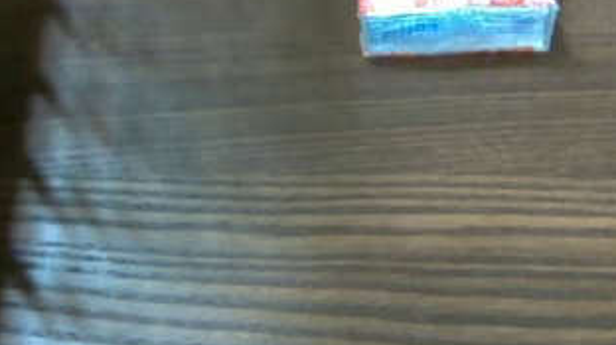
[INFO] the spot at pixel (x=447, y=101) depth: 10 inches
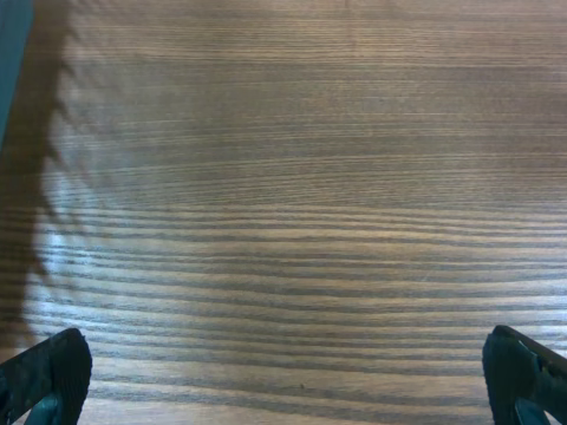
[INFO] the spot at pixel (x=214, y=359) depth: 8 inches
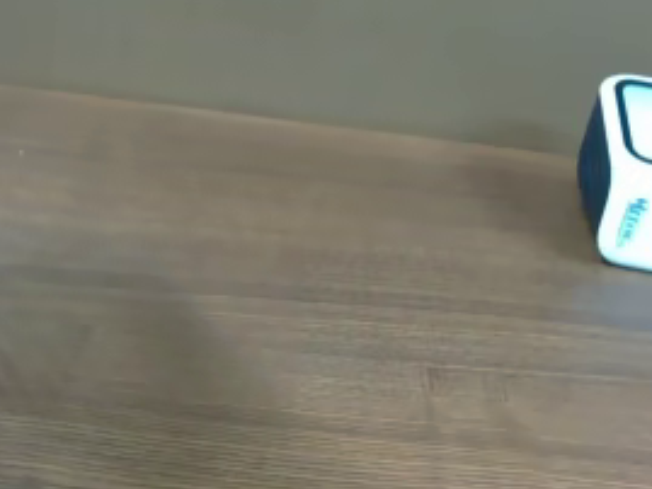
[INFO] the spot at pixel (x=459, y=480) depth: 13 inches
